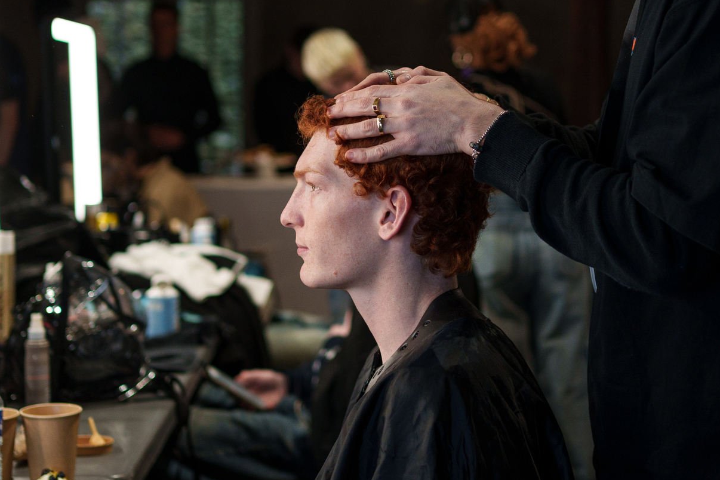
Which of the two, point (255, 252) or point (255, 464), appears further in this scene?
point (255, 252)

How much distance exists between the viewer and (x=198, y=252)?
3385 millimetres

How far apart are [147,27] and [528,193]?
844 cm

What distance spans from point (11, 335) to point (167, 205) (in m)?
2.71

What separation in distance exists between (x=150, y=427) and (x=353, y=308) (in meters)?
0.89

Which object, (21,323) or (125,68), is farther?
(125,68)

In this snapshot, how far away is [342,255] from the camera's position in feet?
4.61

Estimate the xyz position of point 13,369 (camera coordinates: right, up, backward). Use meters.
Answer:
(-0.63, -0.24, -2.02)

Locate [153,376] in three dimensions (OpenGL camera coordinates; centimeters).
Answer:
(-41, -27, -221)

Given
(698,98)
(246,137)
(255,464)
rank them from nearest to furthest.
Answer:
(698,98)
(255,464)
(246,137)

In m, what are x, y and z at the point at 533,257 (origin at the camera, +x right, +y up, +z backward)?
(0.47, -0.05, -3.08)

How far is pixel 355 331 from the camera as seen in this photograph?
2400 millimetres

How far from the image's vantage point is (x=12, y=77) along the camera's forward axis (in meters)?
5.86

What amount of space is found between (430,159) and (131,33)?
827cm

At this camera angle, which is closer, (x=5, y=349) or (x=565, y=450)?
(x=565, y=450)

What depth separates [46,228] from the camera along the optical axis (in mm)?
2863

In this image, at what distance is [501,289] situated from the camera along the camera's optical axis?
3.13m

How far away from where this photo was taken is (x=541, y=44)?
9.35m

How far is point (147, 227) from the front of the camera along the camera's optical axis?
3952 millimetres

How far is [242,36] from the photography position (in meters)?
9.20

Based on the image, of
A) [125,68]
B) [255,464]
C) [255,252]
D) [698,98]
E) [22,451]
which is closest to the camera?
[698,98]

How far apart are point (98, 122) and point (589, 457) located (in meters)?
1.74

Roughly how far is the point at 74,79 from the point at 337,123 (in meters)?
1.87
